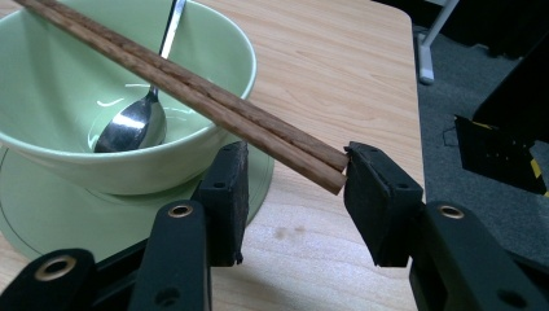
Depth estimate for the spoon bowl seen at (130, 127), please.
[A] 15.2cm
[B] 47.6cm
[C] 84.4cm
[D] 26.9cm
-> [A] 15.2cm
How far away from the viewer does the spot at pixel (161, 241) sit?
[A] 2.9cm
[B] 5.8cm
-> [B] 5.8cm
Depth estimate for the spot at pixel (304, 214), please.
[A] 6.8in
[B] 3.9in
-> [A] 6.8in
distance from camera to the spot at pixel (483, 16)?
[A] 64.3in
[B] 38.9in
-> [A] 64.3in
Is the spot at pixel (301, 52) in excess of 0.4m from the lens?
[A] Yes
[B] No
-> [B] No
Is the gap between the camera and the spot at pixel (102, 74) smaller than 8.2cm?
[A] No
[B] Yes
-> [A] No
